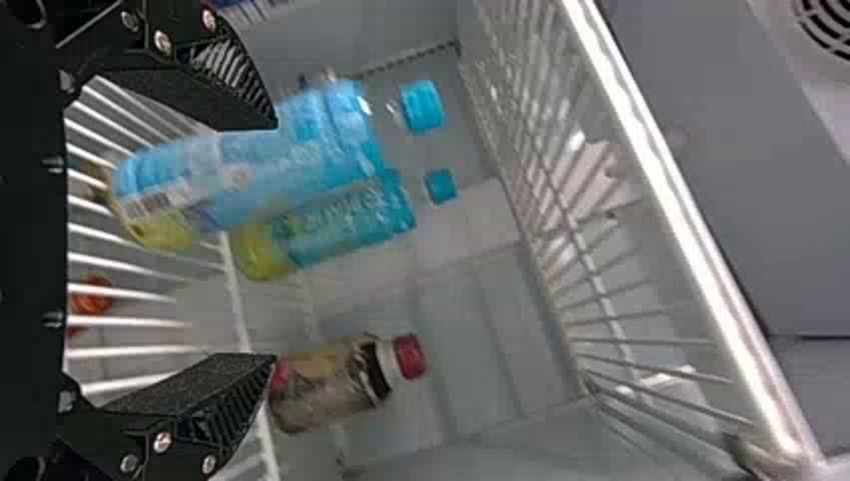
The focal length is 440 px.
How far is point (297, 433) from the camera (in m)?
0.39
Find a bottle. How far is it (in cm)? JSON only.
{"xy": [335, 383], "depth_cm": 33.9}
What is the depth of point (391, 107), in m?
0.28
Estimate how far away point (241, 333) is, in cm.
35.4
